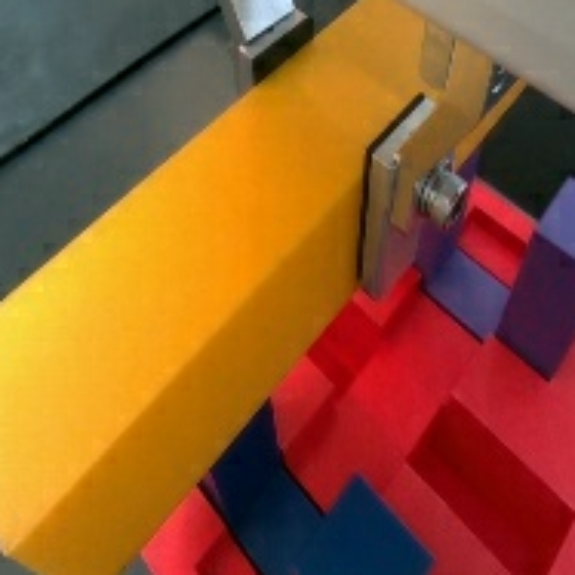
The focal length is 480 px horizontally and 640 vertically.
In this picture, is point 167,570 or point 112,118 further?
point 112,118

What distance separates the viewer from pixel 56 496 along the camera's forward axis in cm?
8.0

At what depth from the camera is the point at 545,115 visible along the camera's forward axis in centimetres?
29.3

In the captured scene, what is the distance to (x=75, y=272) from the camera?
103mm

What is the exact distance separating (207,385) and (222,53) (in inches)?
15.31

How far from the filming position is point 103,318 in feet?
0.317

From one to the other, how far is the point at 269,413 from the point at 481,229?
16.0cm

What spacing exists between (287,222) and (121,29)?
0.393 metres

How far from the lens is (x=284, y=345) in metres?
0.119

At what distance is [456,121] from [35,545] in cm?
10.8

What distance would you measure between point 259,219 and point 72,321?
42 millimetres

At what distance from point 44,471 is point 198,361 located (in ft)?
0.098

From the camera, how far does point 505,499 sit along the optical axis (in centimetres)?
22.0

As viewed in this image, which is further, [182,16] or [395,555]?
[182,16]

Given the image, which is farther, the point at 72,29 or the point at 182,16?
the point at 182,16

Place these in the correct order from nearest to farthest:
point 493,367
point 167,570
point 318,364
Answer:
point 167,570
point 493,367
point 318,364

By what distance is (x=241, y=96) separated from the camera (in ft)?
0.447

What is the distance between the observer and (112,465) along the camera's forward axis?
0.285 ft

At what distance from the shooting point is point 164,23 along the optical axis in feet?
1.480

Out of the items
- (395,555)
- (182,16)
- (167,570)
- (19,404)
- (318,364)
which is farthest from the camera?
(182,16)

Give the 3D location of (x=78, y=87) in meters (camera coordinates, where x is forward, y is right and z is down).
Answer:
(0.418, -0.178, -0.127)

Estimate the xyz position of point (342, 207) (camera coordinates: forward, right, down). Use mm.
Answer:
(112, 13, -14)

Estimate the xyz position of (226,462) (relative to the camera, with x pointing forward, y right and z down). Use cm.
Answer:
(17.1, -2.2, 4.7)
